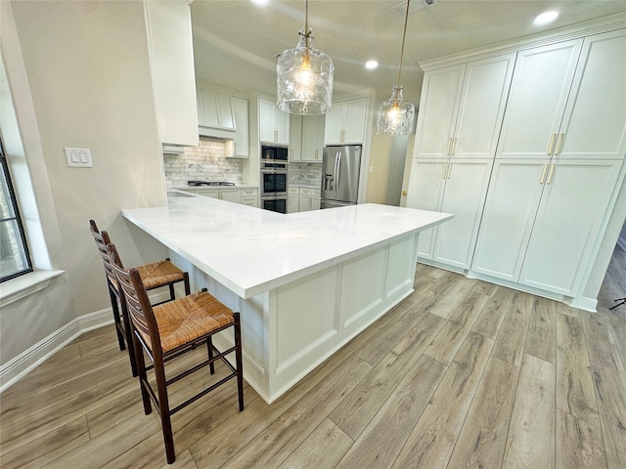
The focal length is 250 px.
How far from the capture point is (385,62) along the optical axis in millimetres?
3020

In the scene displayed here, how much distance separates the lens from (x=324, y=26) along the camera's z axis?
2.34 meters

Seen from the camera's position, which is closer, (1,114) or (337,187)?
(1,114)

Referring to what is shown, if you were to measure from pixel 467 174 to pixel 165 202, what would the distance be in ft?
10.3

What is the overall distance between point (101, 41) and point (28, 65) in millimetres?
430

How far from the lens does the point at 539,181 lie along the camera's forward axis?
245 centimetres

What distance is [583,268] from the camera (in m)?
2.33

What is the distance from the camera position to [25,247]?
1.57 meters

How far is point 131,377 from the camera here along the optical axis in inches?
56.8

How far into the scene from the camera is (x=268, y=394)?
4.29 feet

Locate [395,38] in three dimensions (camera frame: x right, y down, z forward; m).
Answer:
(0.82, -1.94, 2.48)

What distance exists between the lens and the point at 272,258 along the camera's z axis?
100cm

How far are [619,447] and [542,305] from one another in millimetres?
1543

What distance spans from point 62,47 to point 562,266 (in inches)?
168

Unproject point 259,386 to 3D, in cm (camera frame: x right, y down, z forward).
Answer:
(-29, 83, 136)

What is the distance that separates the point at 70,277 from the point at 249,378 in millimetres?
1426

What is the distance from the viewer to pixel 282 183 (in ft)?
16.4

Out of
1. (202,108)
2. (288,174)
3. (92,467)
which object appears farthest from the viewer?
(288,174)

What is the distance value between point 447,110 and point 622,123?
140 centimetres

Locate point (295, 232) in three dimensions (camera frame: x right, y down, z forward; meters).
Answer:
(-0.10, -0.01, 1.41)

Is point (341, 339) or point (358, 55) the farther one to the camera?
point (358, 55)

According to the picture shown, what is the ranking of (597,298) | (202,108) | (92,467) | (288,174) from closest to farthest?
(92,467)
(597,298)
(202,108)
(288,174)

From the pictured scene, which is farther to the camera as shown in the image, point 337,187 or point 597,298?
point 337,187
